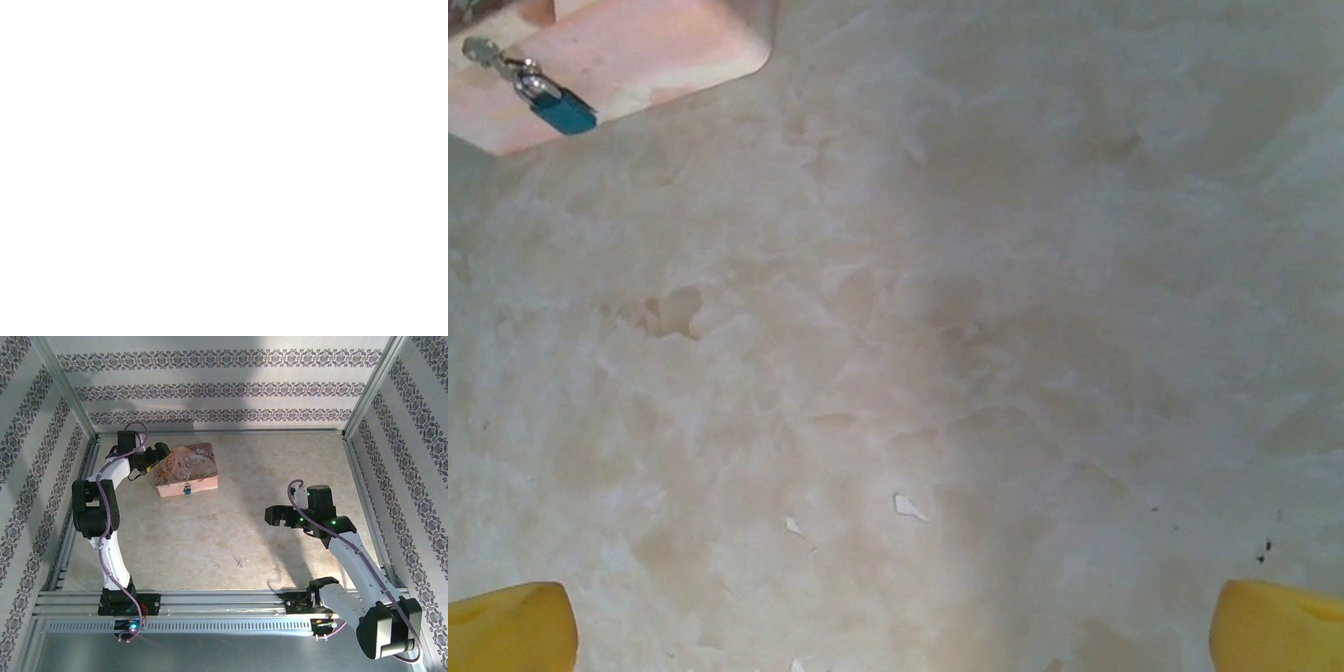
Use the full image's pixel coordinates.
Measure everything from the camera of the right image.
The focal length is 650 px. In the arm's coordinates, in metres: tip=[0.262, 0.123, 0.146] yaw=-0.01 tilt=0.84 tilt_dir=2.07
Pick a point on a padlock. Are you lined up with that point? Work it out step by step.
Padlock: at (558, 107)
Spot straight below the gripper: (1092, 572)
Offset right in the image ≈ -0.256 m
Offset up in the image ≈ 0.240 m
Image right, in the arm's axes = (cos(yaw), sin(yaw)) = (cos(-0.01), sin(-0.01)) = (1.000, -0.010)
Image up, in the arm's axes = (-sin(yaw), cos(yaw)) = (0.010, 1.000)
Move = offset right * image right + offset up * image up = -0.256 * (1.000, -0.010) + 0.240 * (0.010, 1.000) = (-0.254, 0.243) m
New position = tip + move = (0.262, 0.123) + (-0.254, 0.243) = (0.008, 0.366) m
Length of the move = sqrt((-0.254)^2 + 0.243^2) = 0.352 m
Lined up (within 0.02 m)? 0.352 >= 0.02, so no
